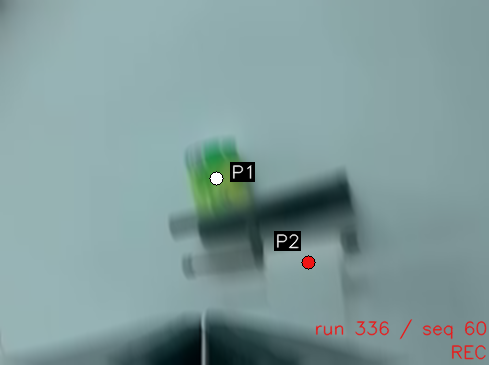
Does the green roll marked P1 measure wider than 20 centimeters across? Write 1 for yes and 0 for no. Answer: 0
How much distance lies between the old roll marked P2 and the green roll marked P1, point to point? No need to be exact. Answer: 18 centimeters
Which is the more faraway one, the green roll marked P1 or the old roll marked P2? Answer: The green roll
